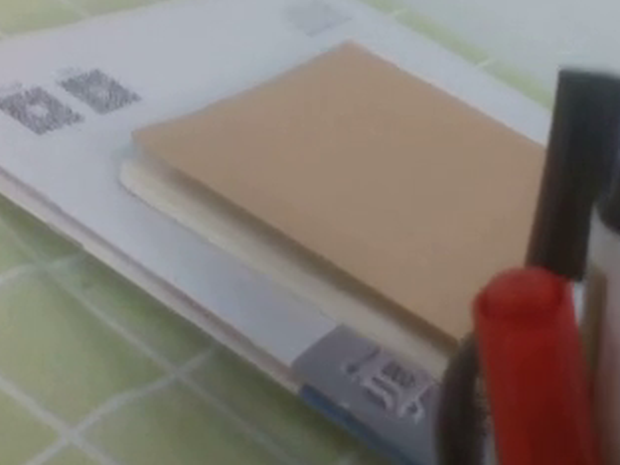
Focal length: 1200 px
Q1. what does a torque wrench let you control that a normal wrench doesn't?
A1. how much torque goes on the fastener

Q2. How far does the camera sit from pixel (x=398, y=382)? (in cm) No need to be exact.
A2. From where the picture was taken, pixel (x=398, y=382) is about 29 cm away.

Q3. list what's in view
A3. brown notebook, white book or papers, red marker or pen, dark pen-like object, green surface with pale lines

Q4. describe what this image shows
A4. A small brown notebook lies on a larger white book or stack of paper on a green surface with pale lines, with a red marker or pen and other dark and pale objects blurred in the foreground.

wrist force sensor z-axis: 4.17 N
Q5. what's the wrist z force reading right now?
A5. 4.17 N

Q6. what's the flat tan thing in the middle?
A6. a notebook with a plain cover

